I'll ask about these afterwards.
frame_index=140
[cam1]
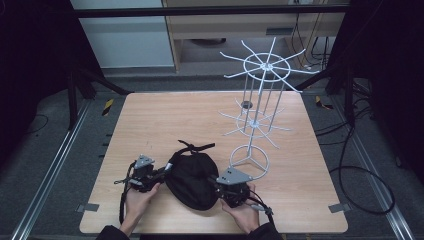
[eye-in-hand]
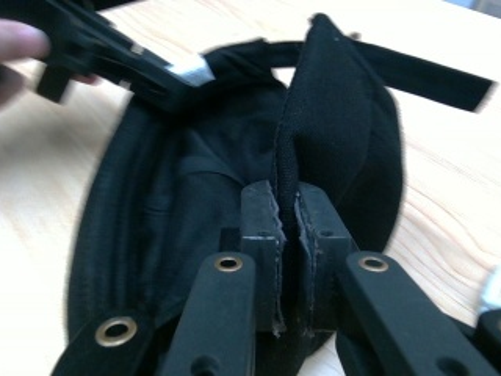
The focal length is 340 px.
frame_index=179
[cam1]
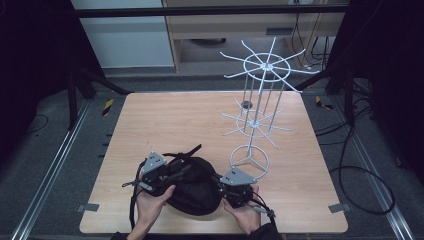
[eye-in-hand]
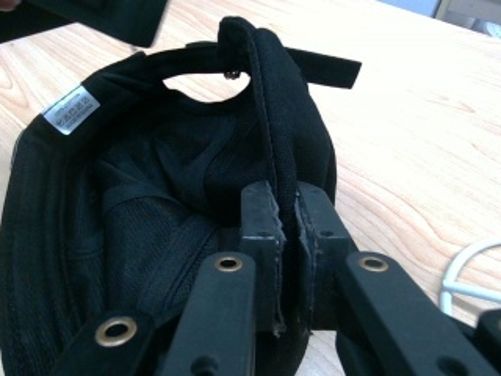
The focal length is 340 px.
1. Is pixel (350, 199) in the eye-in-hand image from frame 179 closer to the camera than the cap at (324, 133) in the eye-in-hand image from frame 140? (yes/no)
No.
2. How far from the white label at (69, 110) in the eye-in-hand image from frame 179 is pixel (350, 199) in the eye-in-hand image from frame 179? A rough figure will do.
Around 184 millimetres.
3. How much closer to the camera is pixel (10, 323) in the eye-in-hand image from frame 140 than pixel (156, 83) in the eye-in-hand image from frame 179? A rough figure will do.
44 millimetres.
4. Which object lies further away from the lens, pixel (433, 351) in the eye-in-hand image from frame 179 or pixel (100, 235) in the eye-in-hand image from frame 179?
Pixel (100, 235) in the eye-in-hand image from frame 179.
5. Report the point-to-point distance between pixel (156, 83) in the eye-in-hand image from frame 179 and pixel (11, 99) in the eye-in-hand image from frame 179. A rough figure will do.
Around 181 millimetres.
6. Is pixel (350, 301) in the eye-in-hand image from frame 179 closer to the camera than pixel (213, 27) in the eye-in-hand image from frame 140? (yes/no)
Yes.
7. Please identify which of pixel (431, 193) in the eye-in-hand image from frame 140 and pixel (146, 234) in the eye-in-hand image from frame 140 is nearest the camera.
Pixel (146, 234) in the eye-in-hand image from frame 140.
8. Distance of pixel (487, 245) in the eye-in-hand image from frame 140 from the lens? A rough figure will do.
Around 197 millimetres.
